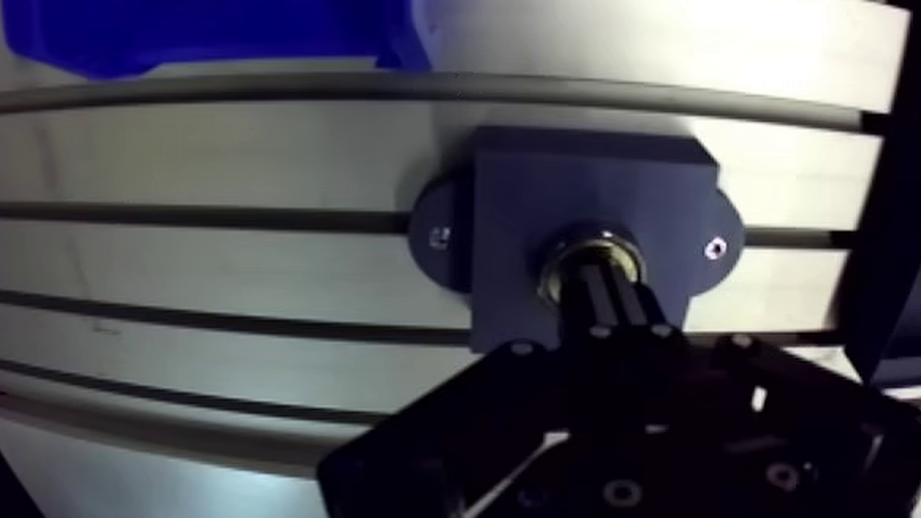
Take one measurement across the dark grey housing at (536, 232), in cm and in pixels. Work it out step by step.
True span ≈ 11.3 cm
Edge pixels: (408, 247), (737, 209)
Span in pixels = √((737 - 408)² + (247 - 209)²) = 331 px
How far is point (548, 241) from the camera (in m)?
0.187
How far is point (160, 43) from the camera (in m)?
0.148
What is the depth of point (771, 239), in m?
0.222
